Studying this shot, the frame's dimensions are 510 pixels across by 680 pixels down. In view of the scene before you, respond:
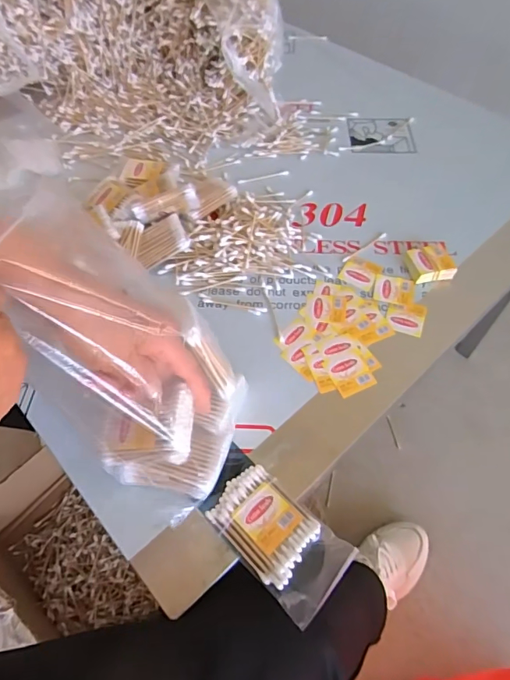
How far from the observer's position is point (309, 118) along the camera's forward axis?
0.693m

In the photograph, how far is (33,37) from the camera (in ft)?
2.178

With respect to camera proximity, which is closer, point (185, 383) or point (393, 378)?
point (185, 383)

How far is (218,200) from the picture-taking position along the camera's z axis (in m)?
0.559

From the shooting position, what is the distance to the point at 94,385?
11.55 inches

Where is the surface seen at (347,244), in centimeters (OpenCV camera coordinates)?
(11.2, -11.6, 54.7)

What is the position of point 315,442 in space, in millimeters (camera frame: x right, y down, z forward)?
(55, 93, 409)

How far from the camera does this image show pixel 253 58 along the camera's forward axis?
0.629 meters

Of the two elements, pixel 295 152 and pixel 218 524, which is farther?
pixel 295 152

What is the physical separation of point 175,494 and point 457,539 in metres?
0.610

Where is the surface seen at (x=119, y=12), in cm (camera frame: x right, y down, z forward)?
(-21.3, -51.6, 71.1)

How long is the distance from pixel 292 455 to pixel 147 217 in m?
0.319

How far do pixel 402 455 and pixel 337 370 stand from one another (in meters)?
0.512

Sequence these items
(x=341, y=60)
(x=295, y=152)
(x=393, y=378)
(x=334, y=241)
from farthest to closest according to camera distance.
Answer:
1. (x=341, y=60)
2. (x=295, y=152)
3. (x=334, y=241)
4. (x=393, y=378)

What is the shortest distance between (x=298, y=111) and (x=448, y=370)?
609 mm

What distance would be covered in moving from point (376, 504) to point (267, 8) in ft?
2.629

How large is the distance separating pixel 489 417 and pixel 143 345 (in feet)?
2.644

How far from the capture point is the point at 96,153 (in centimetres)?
64.6

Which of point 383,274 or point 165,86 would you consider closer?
point 383,274

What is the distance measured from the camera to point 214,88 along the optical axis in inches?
26.28

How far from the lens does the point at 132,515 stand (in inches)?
14.75

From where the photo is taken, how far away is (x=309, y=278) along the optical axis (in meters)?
0.515

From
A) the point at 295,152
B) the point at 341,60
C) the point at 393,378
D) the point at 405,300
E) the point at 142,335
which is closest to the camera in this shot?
the point at 142,335
